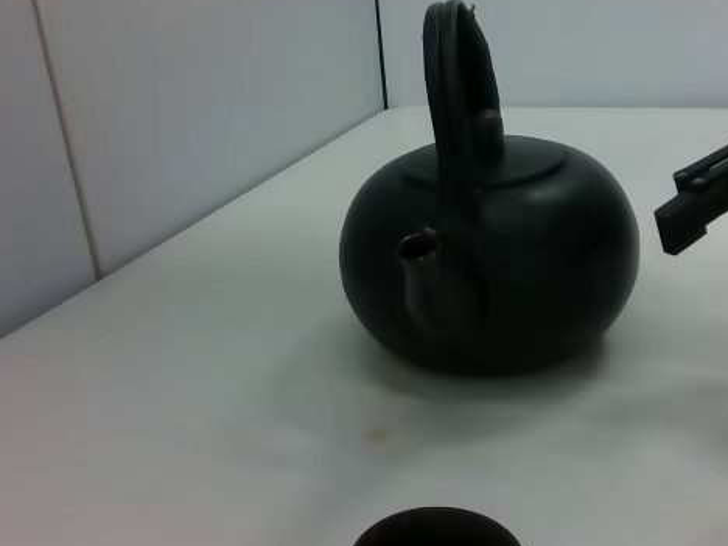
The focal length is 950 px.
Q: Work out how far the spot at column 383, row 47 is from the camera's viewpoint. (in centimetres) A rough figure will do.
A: 87 cm
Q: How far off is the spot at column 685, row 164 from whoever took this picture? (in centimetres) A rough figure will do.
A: 65 cm
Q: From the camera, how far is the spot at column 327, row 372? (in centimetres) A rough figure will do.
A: 43 cm
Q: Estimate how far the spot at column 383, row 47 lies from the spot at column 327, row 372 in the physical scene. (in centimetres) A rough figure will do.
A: 50 cm
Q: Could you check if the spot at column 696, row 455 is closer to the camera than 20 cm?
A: no
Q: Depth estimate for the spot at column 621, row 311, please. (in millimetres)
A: 420 mm
